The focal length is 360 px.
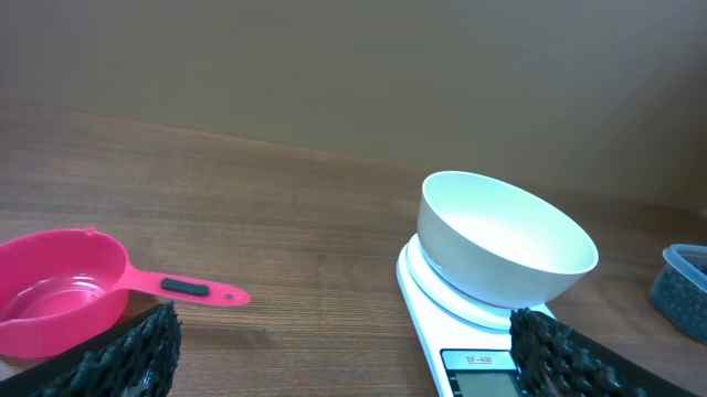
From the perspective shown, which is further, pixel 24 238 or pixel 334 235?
pixel 334 235

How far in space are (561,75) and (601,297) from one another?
1.264 ft

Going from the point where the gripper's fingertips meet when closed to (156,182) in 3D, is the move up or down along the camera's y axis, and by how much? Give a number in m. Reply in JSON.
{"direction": "up", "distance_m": 0.055}

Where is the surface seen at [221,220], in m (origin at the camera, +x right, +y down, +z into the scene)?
(-0.147, 0.022, 0.398)

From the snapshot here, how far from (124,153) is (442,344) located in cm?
44.7

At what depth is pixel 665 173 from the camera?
779 millimetres

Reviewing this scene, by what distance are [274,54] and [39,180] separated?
33.5 cm

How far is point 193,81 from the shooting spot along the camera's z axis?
0.543m

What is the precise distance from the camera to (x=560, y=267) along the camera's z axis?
34.9cm

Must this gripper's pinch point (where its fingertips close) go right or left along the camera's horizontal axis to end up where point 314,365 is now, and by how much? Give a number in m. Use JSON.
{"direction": "left", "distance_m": 0.030}

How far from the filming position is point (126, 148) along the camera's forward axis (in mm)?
476

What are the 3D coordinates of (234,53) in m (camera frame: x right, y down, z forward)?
(-0.178, -0.218, 0.531)

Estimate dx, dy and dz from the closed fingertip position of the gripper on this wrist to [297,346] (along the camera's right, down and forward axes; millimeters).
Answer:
(-44, 83, 189)

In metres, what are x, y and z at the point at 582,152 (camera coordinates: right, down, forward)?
(0.460, -0.095, 0.717)

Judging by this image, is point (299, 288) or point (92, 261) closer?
point (92, 261)

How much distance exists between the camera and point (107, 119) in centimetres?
53.3

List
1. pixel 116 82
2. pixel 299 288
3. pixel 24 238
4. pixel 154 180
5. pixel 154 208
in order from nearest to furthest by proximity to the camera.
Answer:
pixel 24 238
pixel 299 288
pixel 154 208
pixel 154 180
pixel 116 82

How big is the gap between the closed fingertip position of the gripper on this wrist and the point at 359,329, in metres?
0.233

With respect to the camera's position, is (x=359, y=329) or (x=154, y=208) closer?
(x=359, y=329)

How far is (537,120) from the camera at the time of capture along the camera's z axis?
0.663m

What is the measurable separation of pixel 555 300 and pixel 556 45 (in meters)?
0.426

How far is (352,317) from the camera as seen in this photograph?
0.325 meters

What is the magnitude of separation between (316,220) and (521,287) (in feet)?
0.799

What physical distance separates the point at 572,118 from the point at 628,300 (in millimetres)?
360

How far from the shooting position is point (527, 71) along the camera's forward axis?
0.609 m

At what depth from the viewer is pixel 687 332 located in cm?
42.1

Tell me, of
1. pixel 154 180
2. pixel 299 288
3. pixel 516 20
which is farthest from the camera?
pixel 516 20
